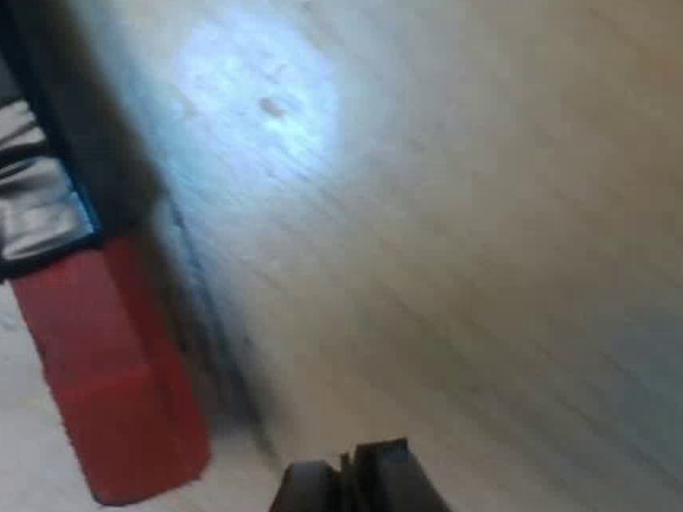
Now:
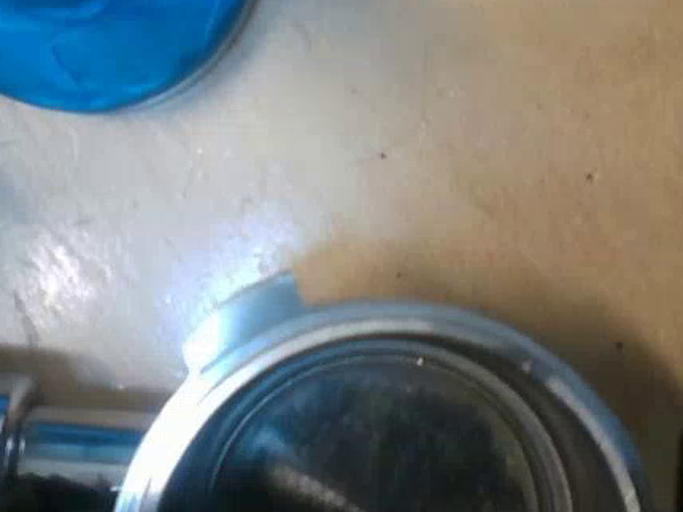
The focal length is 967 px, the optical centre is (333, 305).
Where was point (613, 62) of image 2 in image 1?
out of view
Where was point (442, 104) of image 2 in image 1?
out of view
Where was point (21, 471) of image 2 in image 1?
out of view
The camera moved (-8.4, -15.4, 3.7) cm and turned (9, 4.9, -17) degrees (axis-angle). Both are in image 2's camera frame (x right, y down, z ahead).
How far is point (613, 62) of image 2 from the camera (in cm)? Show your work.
In image 1: out of view, so can't triangulate
Estimated depth ≈ 13.8 cm
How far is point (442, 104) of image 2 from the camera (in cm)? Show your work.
In image 1: out of view, so can't triangulate
Estimated depth ≈ 13.9 cm
